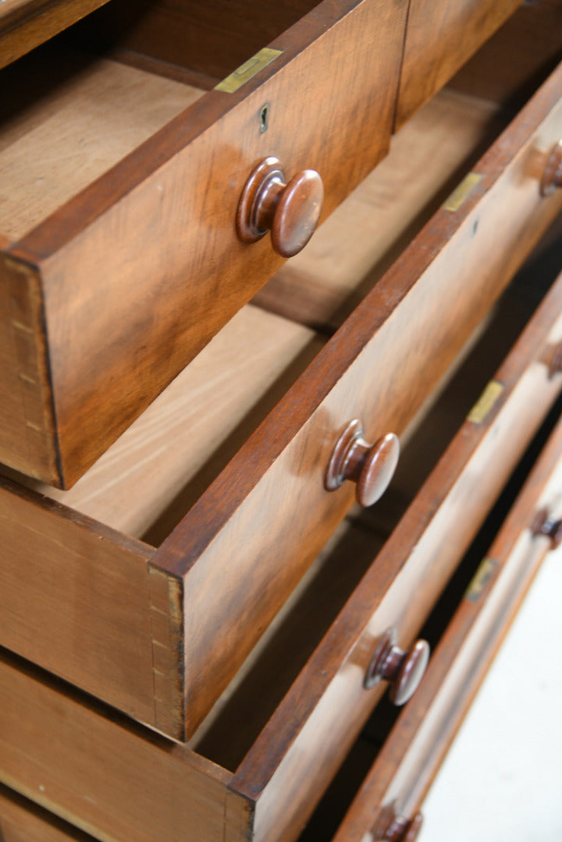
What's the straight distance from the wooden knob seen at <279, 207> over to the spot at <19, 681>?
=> About 36.1cm.
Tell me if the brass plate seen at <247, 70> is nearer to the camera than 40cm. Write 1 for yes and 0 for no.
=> 0
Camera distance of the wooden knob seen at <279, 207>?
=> About 87.4cm.
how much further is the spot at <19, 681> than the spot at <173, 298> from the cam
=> About 14.3cm.
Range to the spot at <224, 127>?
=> About 81.6cm.
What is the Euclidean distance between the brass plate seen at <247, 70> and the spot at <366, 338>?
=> About 18.4cm.
